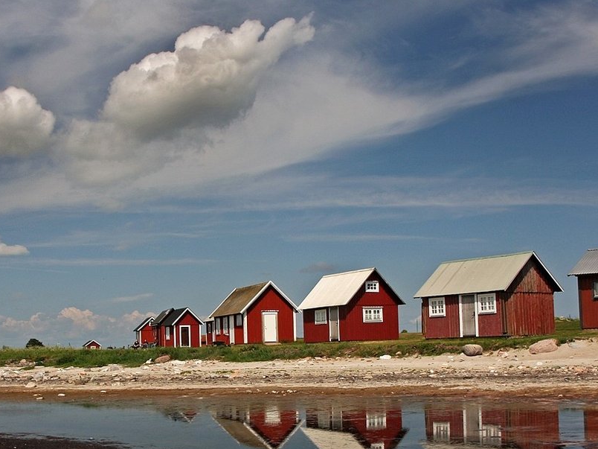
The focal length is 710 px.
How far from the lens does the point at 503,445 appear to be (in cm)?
1644

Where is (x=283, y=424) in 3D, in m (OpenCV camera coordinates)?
(-0.46, 6.07, 21.08)

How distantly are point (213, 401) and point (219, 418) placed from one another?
526 cm

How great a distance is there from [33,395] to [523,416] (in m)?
23.4

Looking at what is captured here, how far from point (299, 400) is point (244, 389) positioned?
18.3 ft

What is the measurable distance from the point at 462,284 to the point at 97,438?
107 feet

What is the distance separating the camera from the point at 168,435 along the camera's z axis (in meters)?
19.6

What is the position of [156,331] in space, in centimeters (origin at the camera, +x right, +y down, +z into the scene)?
(-1435, 1083, 7002)

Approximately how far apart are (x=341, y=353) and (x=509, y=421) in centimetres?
2259

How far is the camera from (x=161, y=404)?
91.8 ft

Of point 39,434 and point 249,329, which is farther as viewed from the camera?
point 249,329

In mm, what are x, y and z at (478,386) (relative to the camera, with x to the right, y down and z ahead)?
(7412, 6767, 29614)

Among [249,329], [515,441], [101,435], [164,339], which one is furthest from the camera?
[164,339]

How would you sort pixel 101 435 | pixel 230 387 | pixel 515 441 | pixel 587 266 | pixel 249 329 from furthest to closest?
pixel 249 329, pixel 587 266, pixel 230 387, pixel 101 435, pixel 515 441

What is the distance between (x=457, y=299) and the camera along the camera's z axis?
47.3m

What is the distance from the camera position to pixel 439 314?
48.3 m

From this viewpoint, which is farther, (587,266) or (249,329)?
(249,329)

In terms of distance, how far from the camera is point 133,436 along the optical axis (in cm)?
1962

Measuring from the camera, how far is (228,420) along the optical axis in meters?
22.7

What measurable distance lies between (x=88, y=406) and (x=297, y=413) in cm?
968

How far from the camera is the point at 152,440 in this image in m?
18.8

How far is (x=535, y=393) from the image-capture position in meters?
27.3
